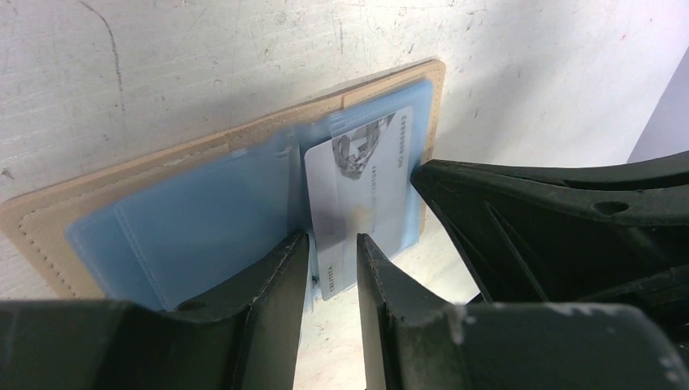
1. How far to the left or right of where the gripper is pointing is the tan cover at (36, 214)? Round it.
7cm left
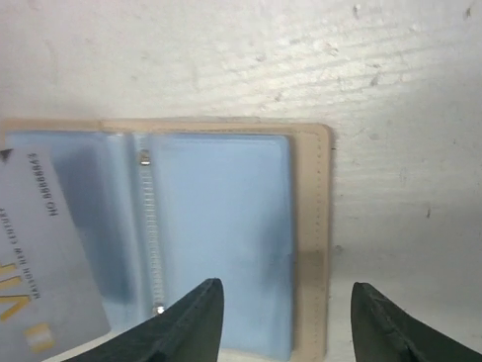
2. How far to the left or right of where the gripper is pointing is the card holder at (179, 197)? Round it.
5cm left
